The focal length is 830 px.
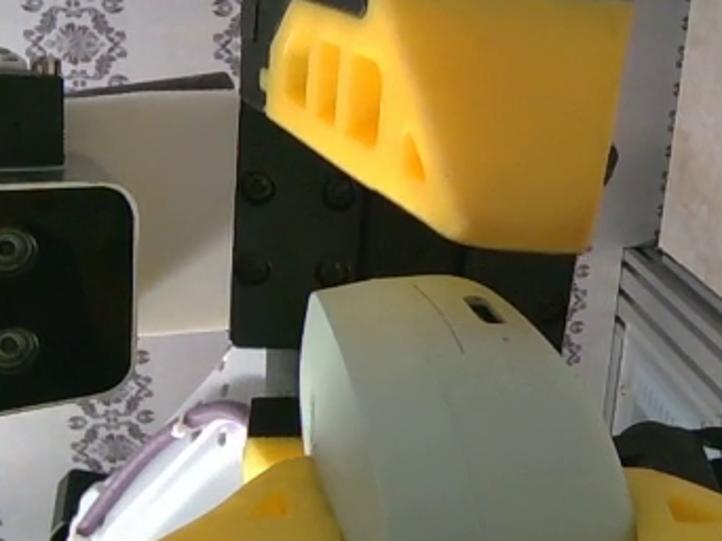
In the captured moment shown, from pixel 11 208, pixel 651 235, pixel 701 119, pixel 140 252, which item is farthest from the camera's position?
pixel 651 235

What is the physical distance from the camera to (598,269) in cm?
78.5

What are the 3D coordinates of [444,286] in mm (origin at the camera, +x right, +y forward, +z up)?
(10, 101, -2)

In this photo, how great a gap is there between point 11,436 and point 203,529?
2.512ft

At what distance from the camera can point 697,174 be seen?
0.63m

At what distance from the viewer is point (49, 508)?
81.9cm

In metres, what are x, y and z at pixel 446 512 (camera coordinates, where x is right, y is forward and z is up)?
(0.008, 0.074, -0.021)

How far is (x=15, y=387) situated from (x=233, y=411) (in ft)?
0.59

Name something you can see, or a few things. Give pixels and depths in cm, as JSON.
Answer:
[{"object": "case", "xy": [465, 474], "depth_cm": 7.6}]

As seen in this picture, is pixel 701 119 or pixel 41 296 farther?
pixel 701 119

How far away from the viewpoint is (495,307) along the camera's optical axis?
0.10 meters

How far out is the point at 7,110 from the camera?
151 millimetres

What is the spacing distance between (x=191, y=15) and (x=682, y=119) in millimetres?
402

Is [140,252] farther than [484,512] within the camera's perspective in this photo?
Yes

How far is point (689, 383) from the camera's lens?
0.66m

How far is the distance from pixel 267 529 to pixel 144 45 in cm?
63.3

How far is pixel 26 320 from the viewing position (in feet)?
0.50

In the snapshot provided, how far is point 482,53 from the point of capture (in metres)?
0.09
